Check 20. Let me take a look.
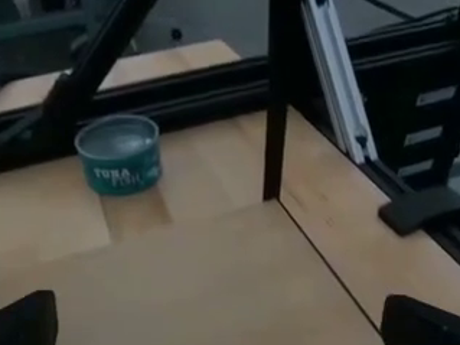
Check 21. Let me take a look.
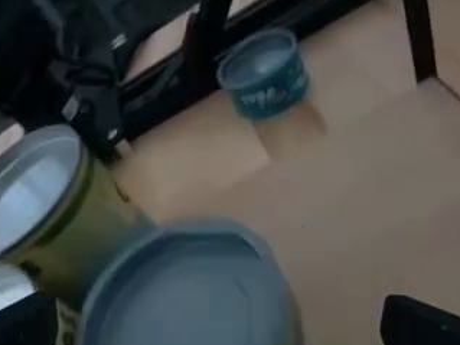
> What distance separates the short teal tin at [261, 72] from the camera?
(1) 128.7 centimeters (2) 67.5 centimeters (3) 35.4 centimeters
(3)
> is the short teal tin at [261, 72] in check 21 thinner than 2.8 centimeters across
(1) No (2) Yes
(1)
